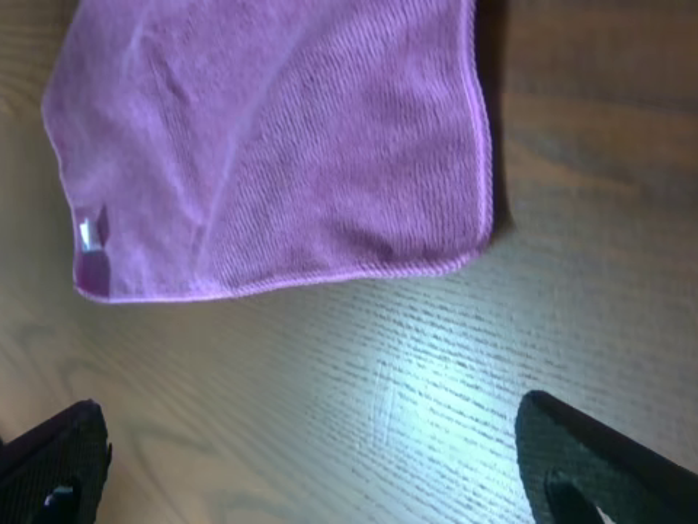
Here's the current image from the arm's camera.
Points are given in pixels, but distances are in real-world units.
Prompt: Tell me how far it is between pixel 191,383 and pixel 534,475.
Response: My estimate is 9.3 inches.

Prompt: How far away from the viewer does pixel 22,147 sit?
Response: It's 14.8 inches away.

Prompt: i need the depth for pixel 191,383
Response: About 11.0 inches.

Prompt: What's the z-distance of pixel 356,374 from the camera?
Response: About 8.2 inches.

Prompt: What's the 3D distance pixel 567,430 to pixel 22,147?
Response: Somewhere around 17.7 inches.

Prompt: Between pixel 356,374 and pixel 261,447, what's the distance?
Response: Estimated: 3.3 inches.

Prompt: For pixel 261,447 and pixel 567,430, which is farther from the camera?
Response: Probably pixel 261,447.

Prompt: How far away from the viewer does pixel 290,115 sit?
Response: Its depth is about 8.1 inches.

